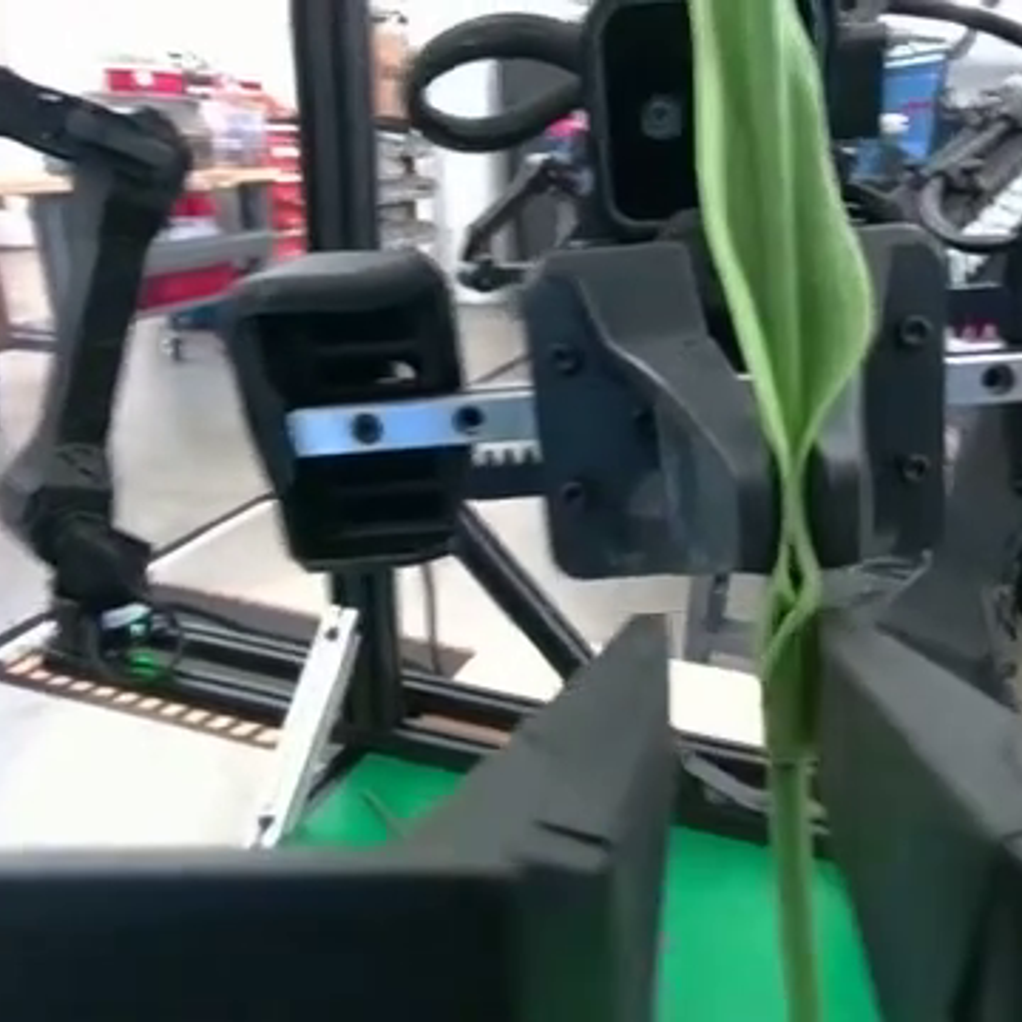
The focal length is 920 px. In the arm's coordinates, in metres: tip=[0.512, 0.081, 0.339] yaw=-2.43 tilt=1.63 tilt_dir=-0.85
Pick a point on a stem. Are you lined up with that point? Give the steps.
Stem: at (784, 708)
Going straight down, the gripper lands at: (721, 660)
Offset right in the picture ≈ 0.007 m
Offset up in the picture ≈ -0.006 m
Picture right, in the arm's axes = (cos(yaw), sin(yaw)) = (cos(-2.43), sin(-2.43)) = (-0.757, -0.653)
Picture up, in the arm's axes = (-sin(yaw), cos(yaw)) = (0.653, -0.757)
Move = offset right × picture right + offset up × picture up = 0.007 × (-0.757, -0.653) + (-0.006) × (0.653, -0.757) = (-0.009, 0.000) m
Target = tip + move = (0.512, 0.081) + (-0.009, 0.000) = (0.503, 0.081) m
Length of the move = √((-0.009)² + 0.000²) = 0.009 m
Lined up (within 0.02 m)? 0.009 < 0.02, so yes
